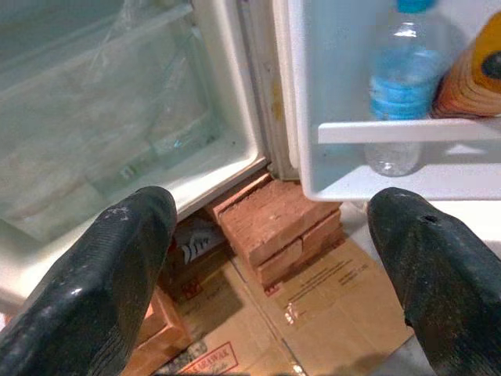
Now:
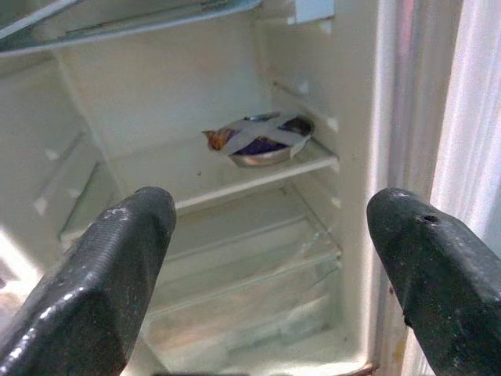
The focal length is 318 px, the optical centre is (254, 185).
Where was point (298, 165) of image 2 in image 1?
out of view
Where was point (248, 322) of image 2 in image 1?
[104, 140]
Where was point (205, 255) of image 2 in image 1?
[15, 70]
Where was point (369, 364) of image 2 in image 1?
[262, 158]
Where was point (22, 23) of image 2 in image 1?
out of view
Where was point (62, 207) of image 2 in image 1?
out of view
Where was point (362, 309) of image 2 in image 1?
[232, 77]
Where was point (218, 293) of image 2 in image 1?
[31, 93]
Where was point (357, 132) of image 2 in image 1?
out of view
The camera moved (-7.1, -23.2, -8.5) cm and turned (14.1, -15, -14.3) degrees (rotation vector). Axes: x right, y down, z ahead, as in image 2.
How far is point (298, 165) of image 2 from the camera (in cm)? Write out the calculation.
Same point in image 1: out of view, so can't triangulate
Depth ~ 43.7 cm
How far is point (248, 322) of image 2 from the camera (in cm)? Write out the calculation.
Same point in image 1: (104, 140)
Lens distortion: small
With the camera's turn undone = (104, 140) rotated by (-14.1, 15, 14.3) degrees = (202, 196)
Disparity in y = 196 - 322 = -126 px
Pixels from centre = 196 - 185 = 11 px
Depth = (focal length * move down - pixels from centre * move ahead) / disparity = (318 * (-23.2) - 11 * (-8.5)) / (-126) = (-7377.6 - (-93.5)) / (-126) = -7284.1 / (-126) = 57.8 cm
